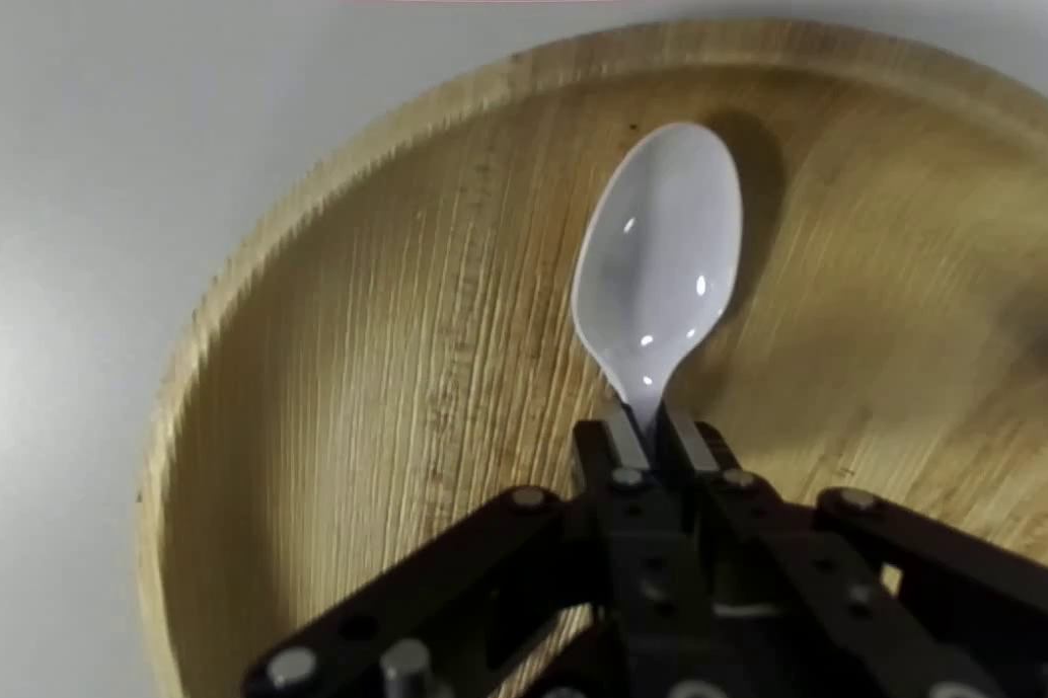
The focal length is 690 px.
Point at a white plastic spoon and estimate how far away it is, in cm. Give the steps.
Position in the image: (663, 253)
Endpoints: (603, 373), (720, 139)
Size in the image = sqrt((720 - 603)^2 + (373 - 139)^2) = 262 px
True size: about 5.6 cm
Distance from the camera = focal length * true size / size in the image = 690 * 5.6 / 262 = 14.7 cm
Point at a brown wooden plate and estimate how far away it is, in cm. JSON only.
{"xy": [355, 386], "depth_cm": 17.2}
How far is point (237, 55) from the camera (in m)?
0.158
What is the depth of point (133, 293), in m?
0.173
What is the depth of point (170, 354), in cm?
17.7
